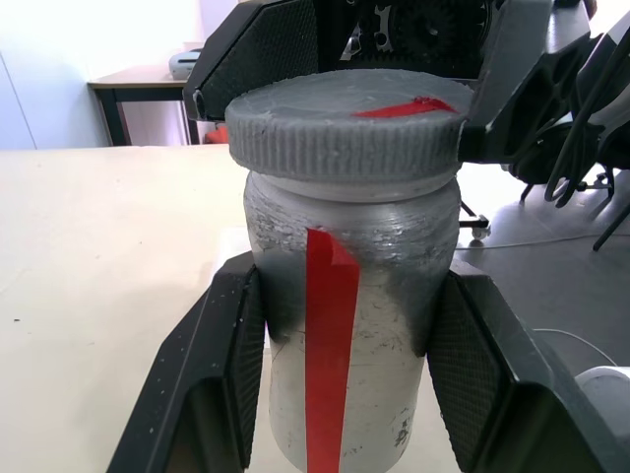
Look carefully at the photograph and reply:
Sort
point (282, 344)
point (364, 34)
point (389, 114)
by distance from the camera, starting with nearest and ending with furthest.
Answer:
point (389, 114) → point (282, 344) → point (364, 34)

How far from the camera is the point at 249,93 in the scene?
79 mm

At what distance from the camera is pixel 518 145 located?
6.3 centimetres

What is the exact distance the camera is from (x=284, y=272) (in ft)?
0.244

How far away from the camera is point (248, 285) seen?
76mm

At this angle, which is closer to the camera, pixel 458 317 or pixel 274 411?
pixel 458 317

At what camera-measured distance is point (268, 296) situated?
0.083 m

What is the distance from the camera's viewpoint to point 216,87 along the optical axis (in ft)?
0.258

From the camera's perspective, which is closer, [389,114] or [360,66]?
[389,114]

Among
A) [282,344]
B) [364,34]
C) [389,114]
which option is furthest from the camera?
[364,34]

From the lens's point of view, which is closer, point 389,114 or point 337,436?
point 389,114

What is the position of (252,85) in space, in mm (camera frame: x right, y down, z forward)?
(-14, -33, 86)

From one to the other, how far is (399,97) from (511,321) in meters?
0.044

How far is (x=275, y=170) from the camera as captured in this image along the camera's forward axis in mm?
63

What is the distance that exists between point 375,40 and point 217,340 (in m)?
0.104

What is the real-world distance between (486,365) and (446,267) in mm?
21

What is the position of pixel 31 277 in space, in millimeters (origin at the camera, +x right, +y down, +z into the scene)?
(-261, 39, 356)

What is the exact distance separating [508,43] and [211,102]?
55mm

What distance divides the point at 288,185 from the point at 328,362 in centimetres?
3.7

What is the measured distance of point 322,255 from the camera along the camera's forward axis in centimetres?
6.7

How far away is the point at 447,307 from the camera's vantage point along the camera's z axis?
79 mm

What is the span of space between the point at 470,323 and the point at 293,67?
0.238 feet

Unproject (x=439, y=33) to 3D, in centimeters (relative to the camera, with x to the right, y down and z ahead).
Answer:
(3.9, -6.3, 12.2)
